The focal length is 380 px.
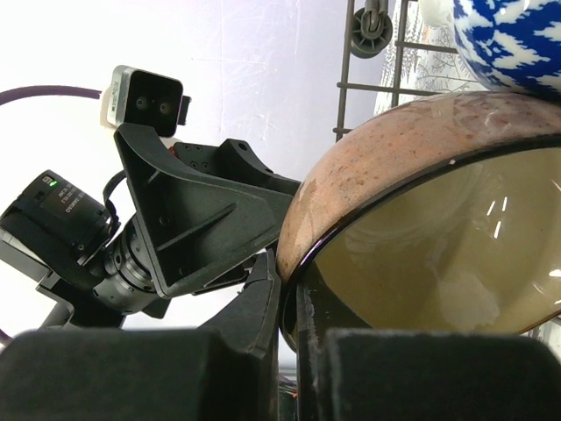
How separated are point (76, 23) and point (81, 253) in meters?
0.398

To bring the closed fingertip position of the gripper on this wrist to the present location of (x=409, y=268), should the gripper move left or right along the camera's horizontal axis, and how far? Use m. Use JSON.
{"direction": "right", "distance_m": 0.057}

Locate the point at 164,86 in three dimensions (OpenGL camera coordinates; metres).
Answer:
(-0.079, 0.085, -0.262)

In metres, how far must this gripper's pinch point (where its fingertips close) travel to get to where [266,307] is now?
0.060

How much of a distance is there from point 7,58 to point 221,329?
24.63 inches

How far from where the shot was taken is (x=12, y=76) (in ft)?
1.772

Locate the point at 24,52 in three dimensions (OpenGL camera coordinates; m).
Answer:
(-0.351, 0.217, -0.527)

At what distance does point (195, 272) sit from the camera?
0.605 ft

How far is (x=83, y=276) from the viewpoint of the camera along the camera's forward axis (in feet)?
0.892

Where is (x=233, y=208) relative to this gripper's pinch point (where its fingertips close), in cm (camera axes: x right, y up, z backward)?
(-2.6, 2.1, -3.3)

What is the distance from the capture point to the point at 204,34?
52.1 cm

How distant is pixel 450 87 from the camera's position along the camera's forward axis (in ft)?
0.979

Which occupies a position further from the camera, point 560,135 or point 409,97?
point 409,97

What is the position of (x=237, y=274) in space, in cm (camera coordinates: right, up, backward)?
(-2.7, -3.9, -23.5)

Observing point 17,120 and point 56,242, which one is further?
point 17,120

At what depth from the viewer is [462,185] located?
0.533 ft

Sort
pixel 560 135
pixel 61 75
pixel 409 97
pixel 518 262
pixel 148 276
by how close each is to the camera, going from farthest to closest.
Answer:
1. pixel 61 75
2. pixel 409 97
3. pixel 148 276
4. pixel 518 262
5. pixel 560 135

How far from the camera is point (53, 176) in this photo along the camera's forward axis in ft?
0.863

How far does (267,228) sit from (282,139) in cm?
43.4

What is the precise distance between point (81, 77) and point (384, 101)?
1.378ft

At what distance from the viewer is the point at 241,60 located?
53.6 cm

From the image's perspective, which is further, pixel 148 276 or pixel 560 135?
pixel 148 276

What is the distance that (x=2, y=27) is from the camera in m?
0.513

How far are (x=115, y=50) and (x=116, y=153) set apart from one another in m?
0.148

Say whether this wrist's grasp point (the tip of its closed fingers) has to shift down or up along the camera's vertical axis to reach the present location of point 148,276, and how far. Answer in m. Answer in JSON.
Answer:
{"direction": "down", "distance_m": 0.024}

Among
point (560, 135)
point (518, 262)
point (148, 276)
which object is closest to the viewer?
point (560, 135)

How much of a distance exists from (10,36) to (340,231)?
0.613 meters
